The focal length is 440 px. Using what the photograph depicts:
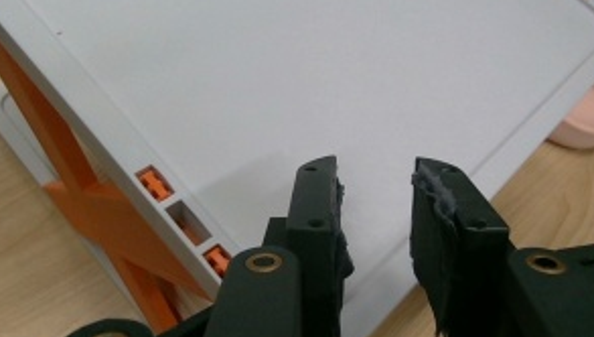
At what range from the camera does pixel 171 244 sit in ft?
0.36

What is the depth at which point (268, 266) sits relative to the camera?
70 millimetres

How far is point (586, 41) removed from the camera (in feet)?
0.66

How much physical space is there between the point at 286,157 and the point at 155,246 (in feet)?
0.17

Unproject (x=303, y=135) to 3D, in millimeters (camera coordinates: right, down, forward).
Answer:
(2, -10, 134)

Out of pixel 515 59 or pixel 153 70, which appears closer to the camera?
pixel 153 70

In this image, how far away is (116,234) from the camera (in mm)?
167

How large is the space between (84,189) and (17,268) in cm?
12.4

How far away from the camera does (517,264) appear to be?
0.07 metres

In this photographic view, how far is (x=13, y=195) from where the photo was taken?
0.28 meters

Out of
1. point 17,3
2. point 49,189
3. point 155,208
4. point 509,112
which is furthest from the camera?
point 49,189

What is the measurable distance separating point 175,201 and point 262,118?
1.52 inches

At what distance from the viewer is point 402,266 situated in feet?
0.37

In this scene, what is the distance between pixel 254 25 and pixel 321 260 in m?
0.10

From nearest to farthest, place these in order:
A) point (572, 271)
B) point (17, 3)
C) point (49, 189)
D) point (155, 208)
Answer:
1. point (572, 271)
2. point (155, 208)
3. point (17, 3)
4. point (49, 189)

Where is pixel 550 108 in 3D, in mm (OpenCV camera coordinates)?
(99, -24, 166)

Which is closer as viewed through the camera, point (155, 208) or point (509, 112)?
point (155, 208)

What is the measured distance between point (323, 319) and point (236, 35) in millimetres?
104

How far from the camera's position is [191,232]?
11.1 centimetres

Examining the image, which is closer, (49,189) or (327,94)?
(327,94)

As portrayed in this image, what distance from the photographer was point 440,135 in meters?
0.15

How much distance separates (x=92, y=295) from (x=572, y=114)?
42.5cm

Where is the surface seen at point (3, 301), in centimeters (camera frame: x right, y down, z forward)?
(-15.7, 7.1, 24.4)
